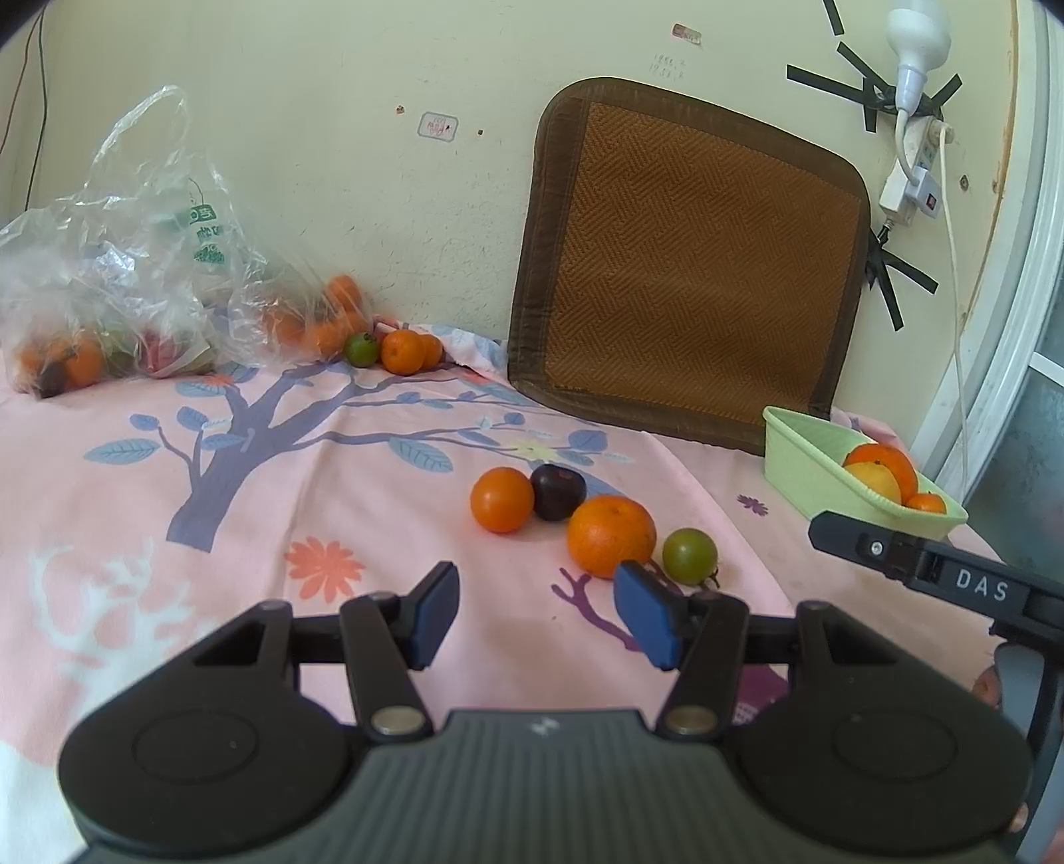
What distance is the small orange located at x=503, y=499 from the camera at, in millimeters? 223 millimeters
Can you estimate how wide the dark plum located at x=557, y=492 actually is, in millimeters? 26 millimeters
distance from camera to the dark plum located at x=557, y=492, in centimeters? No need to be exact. 24 centimeters
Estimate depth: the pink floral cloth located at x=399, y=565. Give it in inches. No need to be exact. 8 inches
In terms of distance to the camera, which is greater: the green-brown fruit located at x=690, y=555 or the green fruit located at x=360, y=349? the green fruit
